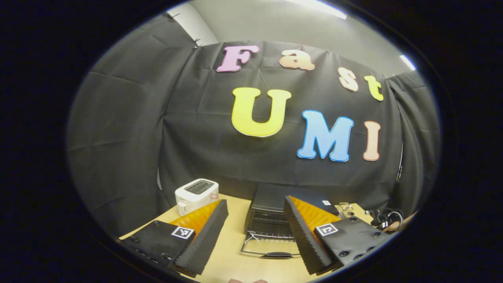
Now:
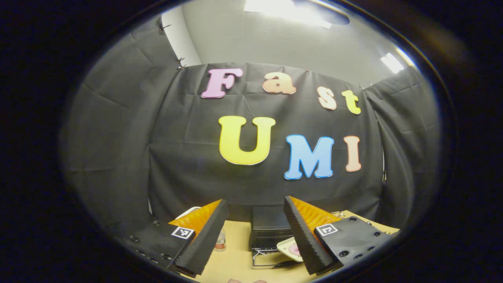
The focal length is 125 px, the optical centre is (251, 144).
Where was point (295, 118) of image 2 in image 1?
[313, 94]
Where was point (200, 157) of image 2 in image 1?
[212, 128]
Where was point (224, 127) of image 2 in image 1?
[238, 98]
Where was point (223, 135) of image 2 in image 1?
[236, 105]
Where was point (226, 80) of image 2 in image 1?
[242, 55]
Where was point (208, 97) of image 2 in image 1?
[223, 71]
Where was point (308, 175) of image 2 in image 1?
[322, 156]
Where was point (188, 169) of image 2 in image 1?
[199, 140]
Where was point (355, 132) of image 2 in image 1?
[376, 119]
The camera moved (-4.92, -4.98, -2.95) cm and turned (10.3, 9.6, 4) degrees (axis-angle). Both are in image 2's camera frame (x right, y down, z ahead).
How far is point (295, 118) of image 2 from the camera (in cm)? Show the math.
Same point in image 1: (313, 94)
Lens distortion: too large to triangulate
Depth by eye ~ 78.5 cm
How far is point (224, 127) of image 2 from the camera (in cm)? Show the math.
Same point in image 1: (238, 98)
Lens distortion: too large to triangulate
Depth by eye ~ 77.2 cm
